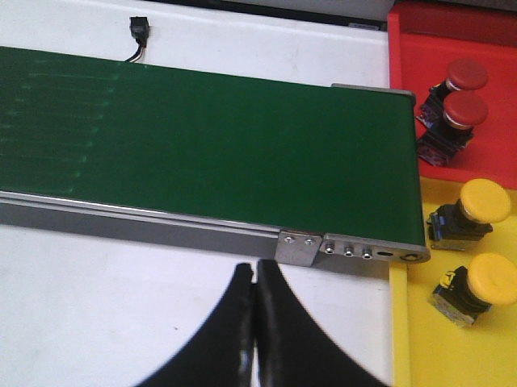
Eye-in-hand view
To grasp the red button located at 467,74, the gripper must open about 4 centimetres.
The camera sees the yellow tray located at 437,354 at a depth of 32 centimetres.
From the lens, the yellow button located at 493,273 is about 28 centimetres away.
